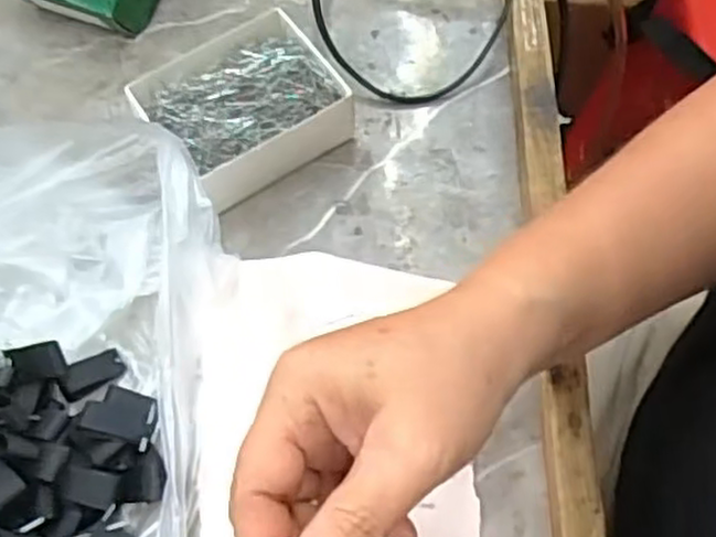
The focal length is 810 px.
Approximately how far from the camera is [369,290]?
0.425 m

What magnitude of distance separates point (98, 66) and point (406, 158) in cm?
19.7

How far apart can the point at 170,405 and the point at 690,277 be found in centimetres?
21.9

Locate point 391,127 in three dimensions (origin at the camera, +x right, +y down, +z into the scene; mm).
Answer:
(19, -82, 472)

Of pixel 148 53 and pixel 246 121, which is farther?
pixel 148 53

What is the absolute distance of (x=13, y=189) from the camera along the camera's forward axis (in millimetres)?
415

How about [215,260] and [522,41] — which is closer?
[215,260]

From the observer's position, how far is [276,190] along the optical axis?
0.445 m

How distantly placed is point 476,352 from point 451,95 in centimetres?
25.2

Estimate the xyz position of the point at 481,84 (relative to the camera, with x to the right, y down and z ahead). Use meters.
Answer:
(0.073, -0.109, 0.484)

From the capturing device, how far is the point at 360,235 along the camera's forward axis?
43.8 cm

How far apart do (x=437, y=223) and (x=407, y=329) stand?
0.604 feet

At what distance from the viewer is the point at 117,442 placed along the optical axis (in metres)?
0.372

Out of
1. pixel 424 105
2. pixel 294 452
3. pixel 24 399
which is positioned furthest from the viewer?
pixel 424 105

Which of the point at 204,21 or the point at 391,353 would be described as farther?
the point at 204,21

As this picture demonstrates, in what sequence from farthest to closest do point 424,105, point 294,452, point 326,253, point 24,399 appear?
point 424,105 → point 326,253 → point 24,399 → point 294,452

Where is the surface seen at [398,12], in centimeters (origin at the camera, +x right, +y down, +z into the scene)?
(2.5, -15.9, 50.6)

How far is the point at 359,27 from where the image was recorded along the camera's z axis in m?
0.505

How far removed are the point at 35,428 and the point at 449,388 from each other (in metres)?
0.205

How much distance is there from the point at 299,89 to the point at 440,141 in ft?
0.288

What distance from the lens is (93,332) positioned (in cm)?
39.9

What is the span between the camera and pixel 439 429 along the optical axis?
0.812 ft

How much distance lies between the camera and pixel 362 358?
0.255m
